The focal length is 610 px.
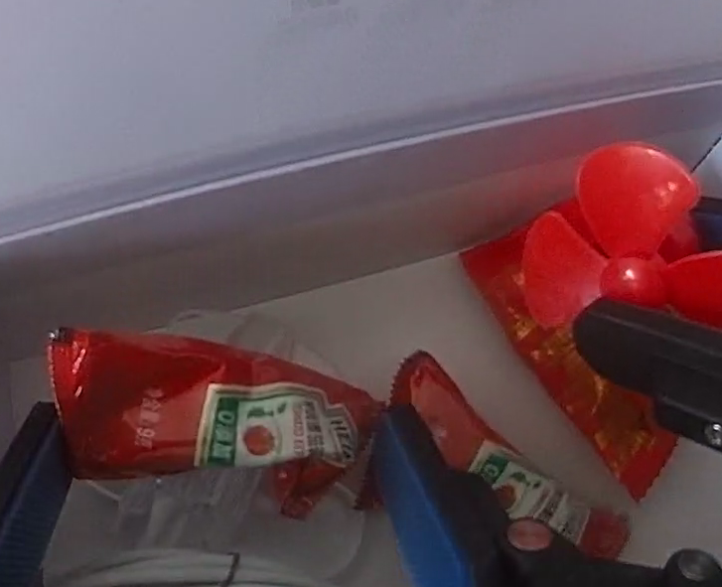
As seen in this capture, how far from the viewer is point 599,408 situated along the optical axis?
0.137 m

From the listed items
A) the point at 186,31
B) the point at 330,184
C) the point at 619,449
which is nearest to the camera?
the point at 186,31

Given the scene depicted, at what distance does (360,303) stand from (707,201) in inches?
3.49

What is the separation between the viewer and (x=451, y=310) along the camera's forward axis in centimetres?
15.6

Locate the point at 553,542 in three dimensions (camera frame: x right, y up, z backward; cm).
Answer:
(2.9, -3.6, -8.1)

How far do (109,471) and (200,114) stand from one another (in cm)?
6.6

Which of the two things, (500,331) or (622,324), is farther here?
(500,331)

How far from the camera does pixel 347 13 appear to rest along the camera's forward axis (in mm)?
95

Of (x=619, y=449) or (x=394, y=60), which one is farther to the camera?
(x=619, y=449)

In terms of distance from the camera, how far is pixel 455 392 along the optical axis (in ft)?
0.425

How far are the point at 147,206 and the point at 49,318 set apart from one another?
4.3cm

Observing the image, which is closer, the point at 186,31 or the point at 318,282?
the point at 186,31

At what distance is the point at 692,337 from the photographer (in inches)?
3.78

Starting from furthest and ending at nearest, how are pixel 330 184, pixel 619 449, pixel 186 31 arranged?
1. pixel 619 449
2. pixel 330 184
3. pixel 186 31

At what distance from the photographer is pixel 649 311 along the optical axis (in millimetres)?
106

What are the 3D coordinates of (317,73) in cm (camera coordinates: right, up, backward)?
(-0.6, 3.7, -9.8)

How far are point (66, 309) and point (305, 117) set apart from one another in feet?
0.216

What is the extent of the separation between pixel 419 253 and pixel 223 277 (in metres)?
0.051

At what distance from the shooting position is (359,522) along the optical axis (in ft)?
0.436

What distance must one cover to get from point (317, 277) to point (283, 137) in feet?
0.167

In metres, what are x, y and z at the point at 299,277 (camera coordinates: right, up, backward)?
(-0.014, 0.004, -0.143)

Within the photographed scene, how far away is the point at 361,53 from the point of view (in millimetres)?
99

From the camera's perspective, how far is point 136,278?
4.64 inches
